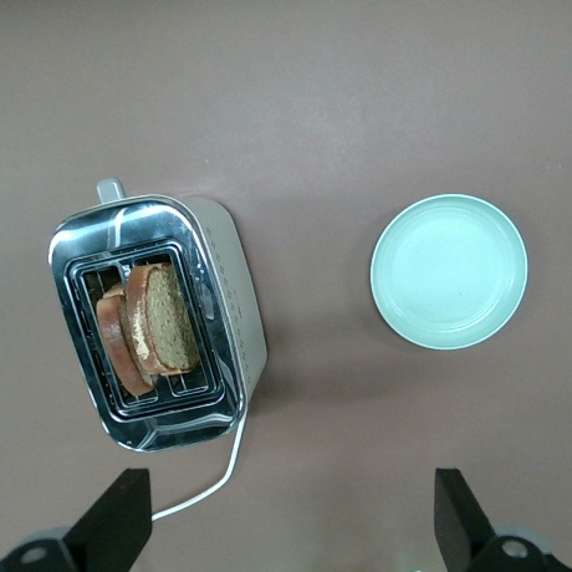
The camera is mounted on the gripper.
**Question:** What side-to-side motion aligns the claw with the toaster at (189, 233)? Give it in mm.
**Answer:** 115 left

**Question:** how much up/down does the arm need to go, in the gripper's frame, to face the toaster straight on
Give it in mm.
**Answer:** 93 up

**Question:** Question for the scene: gripper goes 100 mm ahead in its facing direction — is the toaster still beyond it?
**Answer:** yes

